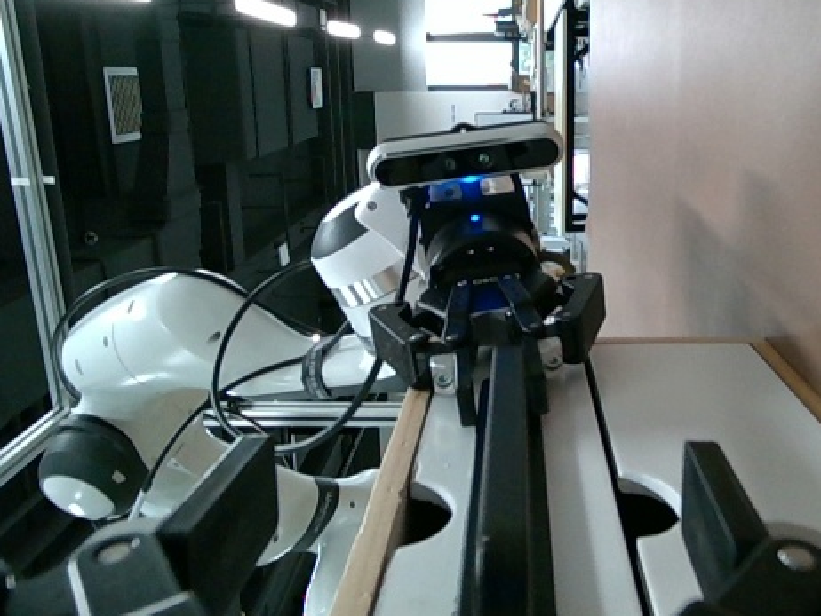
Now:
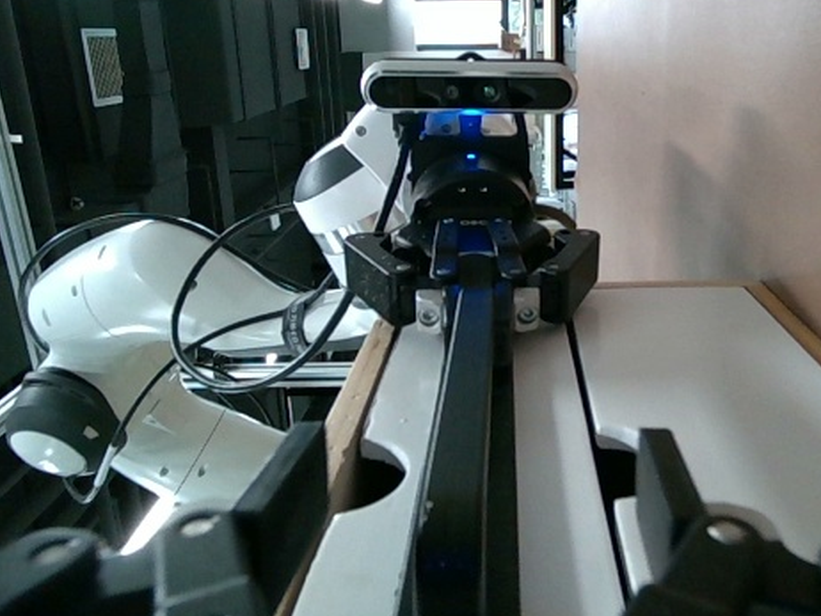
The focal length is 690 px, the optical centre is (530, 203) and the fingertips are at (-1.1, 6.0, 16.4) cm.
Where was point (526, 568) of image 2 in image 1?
[560, 598]
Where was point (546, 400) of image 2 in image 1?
[570, 448]
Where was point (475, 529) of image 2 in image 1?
[523, 560]
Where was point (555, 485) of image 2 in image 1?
[580, 526]
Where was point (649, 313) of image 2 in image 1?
[658, 367]
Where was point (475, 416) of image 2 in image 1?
[518, 463]
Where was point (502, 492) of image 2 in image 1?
[540, 529]
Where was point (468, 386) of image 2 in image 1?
[510, 436]
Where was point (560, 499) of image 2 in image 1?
[586, 539]
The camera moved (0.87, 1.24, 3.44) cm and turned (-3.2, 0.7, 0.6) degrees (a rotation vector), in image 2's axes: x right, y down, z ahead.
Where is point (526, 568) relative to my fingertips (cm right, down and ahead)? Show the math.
In image 1: (560, 598)
Lens distortion: small
Corrected for the turn = (560, 598) rotated by (3.2, -0.7, -0.6) degrees = (555, 548)
Parallax in x = 555 - 526 = 29 px
Pixels from centre = 555 - 530 = 25 px
Depth = (focal length * move right - pixels from centre * move ahead) / parallax = (690 * 0.87 - 25 * 3.44) / 29 = (600.3 - 86) / 29 = 514.3 / 29 = 17.7 cm
Right of the camera = (x - centre x) * depth / focal length = (526 - 530) * 17.7 / 690 = -0.1 cm
Down from the camera = (y - centre y) * depth / focal length = (568 - 203) * 17.7 / 690 = 9.4 cm
From the fingertips = (right, down, depth) - fingertips = (-0.1, 9.4, 17.7) - (-1.1, 6.0, 16.4) = (1.0, 3.4, 1.3) cm
Would closing now pinch that exact spot? no
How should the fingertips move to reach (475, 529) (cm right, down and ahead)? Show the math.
In image 1: (523, 560)
Lens distortion: small
Corrected for the turn = (523, 560) rotated by (3.2, -0.7, -0.6) degrees = (518, 513)
Parallax in x = 518 - 475 = 43 px
Pixels from centre = 518 - 530 = -12 px
Depth = (focal length * move right - pixels from centre * move ahead) / parallax = (690 * 0.87 - (-12) * 3.44) / 43 = (600.3 - (-41.28)) / 43 = 641.58 / 43 = 14.9 cm
Right of the camera = (x - centre x) * depth / focal length = (475 - 530) * 14.9 / 690 = -1.2 cm
Down from the camera = (y - centre y) * depth / focal length = (529 - 203) * 14.9 / 690 = 7.0 cm
From the fingertips = (right, down, depth) - fingertips = (-1.2, 7.0, 14.9) - (-1.1, 6.0, 16.4) = (-0.1, 1.0, -1.5) cm
Would closing now pinch that exact spot? yes
